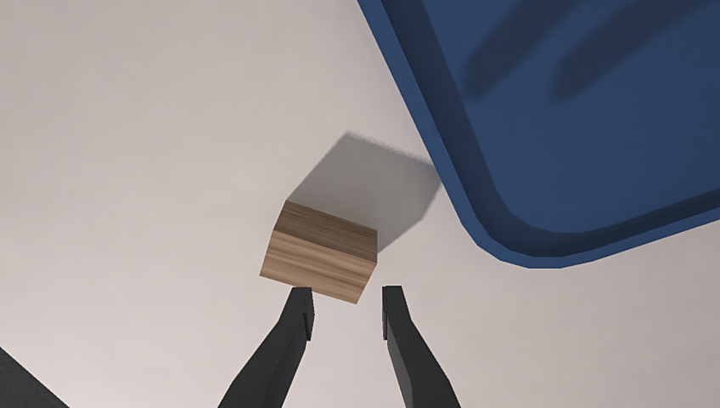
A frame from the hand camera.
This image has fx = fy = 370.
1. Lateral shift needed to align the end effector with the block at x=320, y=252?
Left 1.4 cm
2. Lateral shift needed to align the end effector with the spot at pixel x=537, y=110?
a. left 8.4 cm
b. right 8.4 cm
b.
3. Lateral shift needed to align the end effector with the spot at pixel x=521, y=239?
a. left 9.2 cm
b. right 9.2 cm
b.
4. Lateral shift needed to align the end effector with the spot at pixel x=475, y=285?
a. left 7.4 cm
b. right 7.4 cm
b.
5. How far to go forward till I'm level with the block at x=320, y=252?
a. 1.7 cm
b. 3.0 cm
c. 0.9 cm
b.
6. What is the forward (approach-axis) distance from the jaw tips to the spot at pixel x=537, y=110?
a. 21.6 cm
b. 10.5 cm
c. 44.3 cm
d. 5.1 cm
d.
